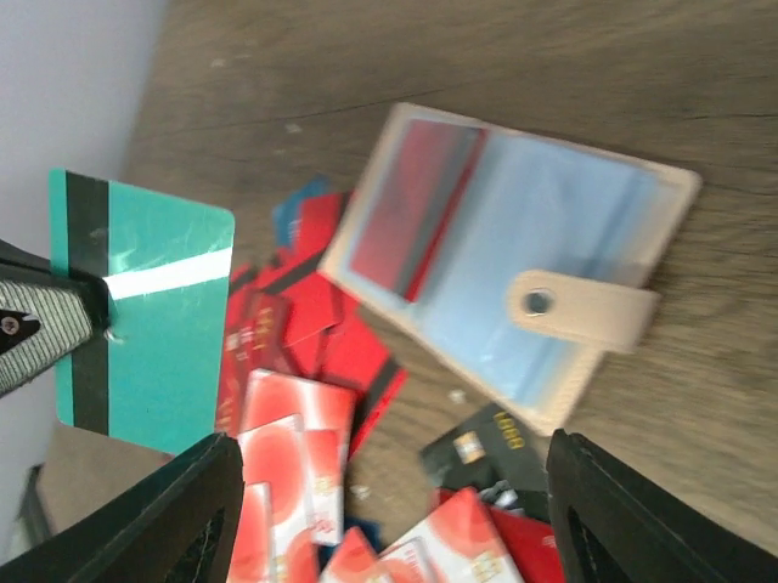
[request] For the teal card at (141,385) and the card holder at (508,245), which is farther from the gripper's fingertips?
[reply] the card holder
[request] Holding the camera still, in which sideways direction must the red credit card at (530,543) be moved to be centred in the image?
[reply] left
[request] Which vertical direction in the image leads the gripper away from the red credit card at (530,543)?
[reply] up
